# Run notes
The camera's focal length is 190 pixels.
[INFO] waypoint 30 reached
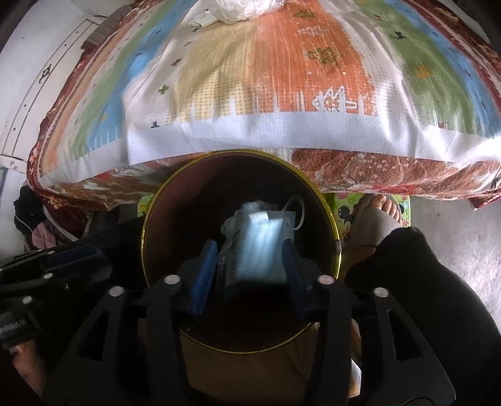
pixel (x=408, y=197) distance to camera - 14.4 in
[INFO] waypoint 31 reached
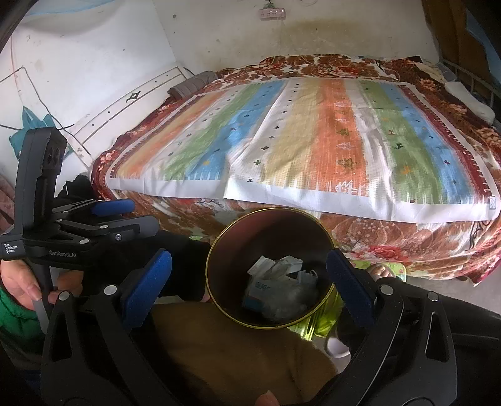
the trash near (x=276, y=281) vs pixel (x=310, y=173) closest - pixel (x=310, y=173)
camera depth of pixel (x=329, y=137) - 17.3 in
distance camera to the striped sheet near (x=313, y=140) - 17.2 in
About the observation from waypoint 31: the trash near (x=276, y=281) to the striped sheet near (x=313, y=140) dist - 14.1 in
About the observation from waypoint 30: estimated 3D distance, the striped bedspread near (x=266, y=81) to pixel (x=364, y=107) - 3.9 in
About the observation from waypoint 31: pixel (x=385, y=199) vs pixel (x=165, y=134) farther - pixel (x=165, y=134)
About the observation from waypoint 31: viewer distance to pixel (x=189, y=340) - 11.3 in
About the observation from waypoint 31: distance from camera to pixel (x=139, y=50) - 40.4 in
